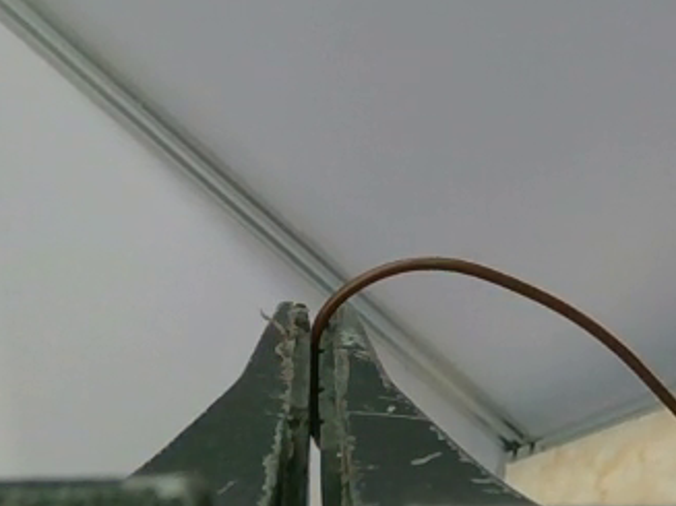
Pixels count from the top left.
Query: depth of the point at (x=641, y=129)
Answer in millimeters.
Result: Depth: 872mm.
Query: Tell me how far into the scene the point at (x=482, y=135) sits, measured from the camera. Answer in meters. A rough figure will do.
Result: It's 0.93m away.
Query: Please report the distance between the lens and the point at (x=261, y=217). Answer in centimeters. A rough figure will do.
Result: 109cm or so.
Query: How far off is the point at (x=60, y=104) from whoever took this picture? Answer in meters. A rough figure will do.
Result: 0.99m from the camera.
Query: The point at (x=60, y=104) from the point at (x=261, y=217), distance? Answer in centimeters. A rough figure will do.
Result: 27cm or so.
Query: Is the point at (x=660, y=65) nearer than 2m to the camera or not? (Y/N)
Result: Y
